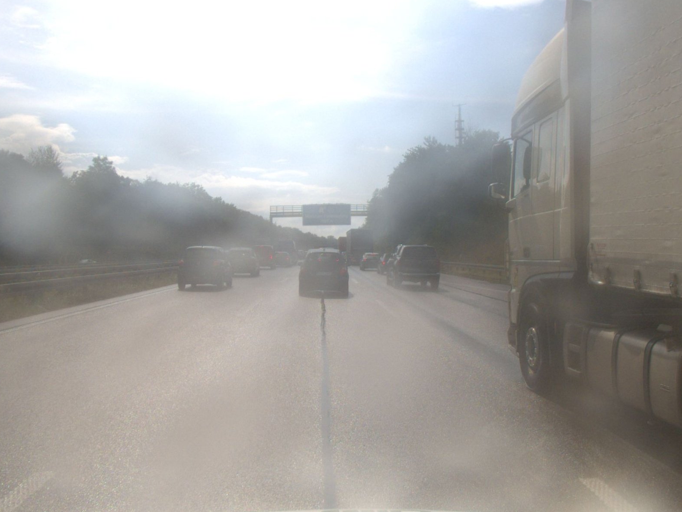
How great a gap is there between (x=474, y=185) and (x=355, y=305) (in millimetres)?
51596

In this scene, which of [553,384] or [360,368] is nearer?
[553,384]

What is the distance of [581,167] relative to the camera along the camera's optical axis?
6486 millimetres

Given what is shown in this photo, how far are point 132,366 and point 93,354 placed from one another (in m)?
1.60

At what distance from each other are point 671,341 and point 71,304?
55.0ft

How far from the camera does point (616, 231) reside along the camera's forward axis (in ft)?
18.9

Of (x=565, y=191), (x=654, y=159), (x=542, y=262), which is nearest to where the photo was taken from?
(x=654, y=159)

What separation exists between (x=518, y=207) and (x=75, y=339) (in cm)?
781

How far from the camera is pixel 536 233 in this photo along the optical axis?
789cm

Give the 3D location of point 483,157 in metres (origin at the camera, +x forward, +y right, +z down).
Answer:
(69.47, 14.16, -9.38)

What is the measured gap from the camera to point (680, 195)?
189 inches

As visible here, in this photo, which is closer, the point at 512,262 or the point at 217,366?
the point at 512,262

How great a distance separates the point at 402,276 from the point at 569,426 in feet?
73.6

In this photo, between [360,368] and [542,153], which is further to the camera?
[360,368]

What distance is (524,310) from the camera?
8.34 m

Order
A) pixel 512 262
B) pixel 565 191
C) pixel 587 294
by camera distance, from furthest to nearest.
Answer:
pixel 512 262
pixel 565 191
pixel 587 294

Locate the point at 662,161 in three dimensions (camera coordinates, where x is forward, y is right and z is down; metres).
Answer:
(5.01, 2.31, -0.64)

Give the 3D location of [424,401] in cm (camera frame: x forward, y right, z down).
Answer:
(714, 85, 142)

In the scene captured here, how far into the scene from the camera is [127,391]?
774 cm

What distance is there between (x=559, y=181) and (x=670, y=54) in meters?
2.42

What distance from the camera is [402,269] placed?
2871cm

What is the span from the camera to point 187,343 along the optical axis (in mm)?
11444

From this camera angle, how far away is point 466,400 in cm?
729
